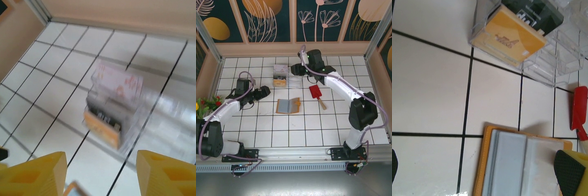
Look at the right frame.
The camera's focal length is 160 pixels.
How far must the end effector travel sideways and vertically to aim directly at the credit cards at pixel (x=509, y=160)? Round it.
right 0.05 m, then down 0.11 m
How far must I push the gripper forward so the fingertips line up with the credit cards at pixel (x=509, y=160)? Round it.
0.09 m
